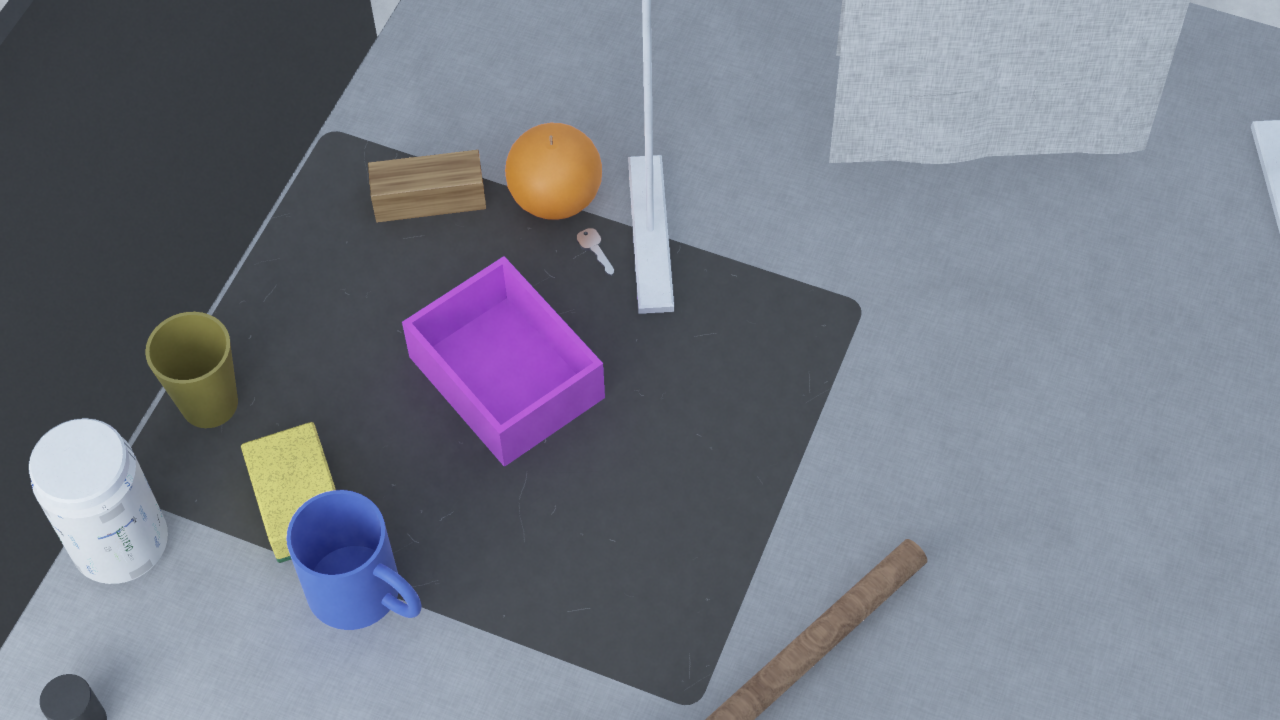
the mug near <342, 547> camera depth (feet): 5
the block near <426, 185> depth value (feet): 6
distance camera to pixel <337, 501> (feet): 5
